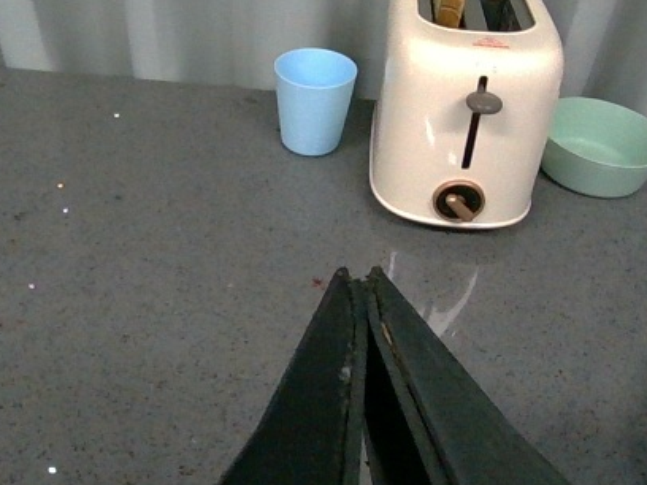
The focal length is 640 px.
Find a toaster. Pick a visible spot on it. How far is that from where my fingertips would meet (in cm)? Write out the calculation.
Where the fingertips would meet: at (348, 291), depth ≈ 10.2 cm
Toaster: at (463, 110), depth ≈ 45.2 cm
Forward = object depth − fingertip depth = 45.2 − 10.2 = 35.0 cm
Right of the fingertips ≈ 11.3 cm
Down from the fingertips ≈ -5.6 cm
Straight-line distance = √(forward² + right² + down²) = √(35.0² + 11.3² + (-5.6)²) = 37.2 cm
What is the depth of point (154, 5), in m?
0.665
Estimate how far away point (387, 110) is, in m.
0.496
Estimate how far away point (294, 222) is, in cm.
53.0
